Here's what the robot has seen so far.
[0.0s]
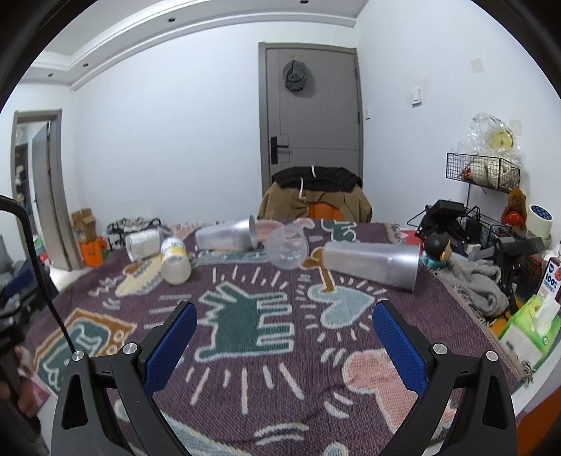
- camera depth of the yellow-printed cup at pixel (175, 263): 374 mm.
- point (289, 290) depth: 368 mm.
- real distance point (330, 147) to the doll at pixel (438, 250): 1566 mm.
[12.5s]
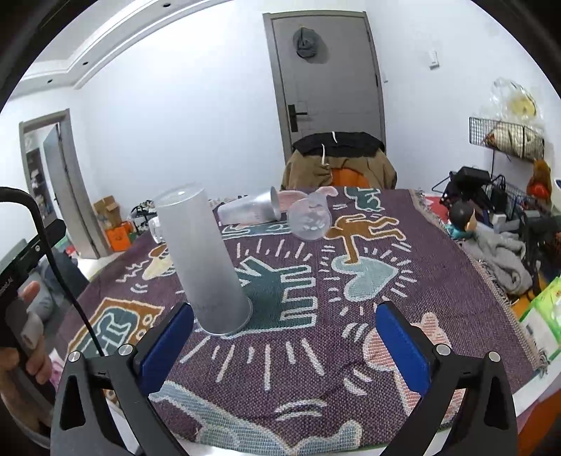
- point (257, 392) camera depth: 186 mm.
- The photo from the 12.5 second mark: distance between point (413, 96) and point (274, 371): 1493 mm.
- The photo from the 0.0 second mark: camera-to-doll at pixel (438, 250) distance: 360 mm.
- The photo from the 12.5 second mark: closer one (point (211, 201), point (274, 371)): Point (274, 371).
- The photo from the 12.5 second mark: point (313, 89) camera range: 1412 mm.
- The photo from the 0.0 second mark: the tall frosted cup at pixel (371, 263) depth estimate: 360 mm.
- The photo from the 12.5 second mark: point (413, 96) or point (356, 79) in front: Point (413, 96).
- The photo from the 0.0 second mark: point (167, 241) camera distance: 438 mm.
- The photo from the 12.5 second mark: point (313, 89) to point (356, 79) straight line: 373 mm.
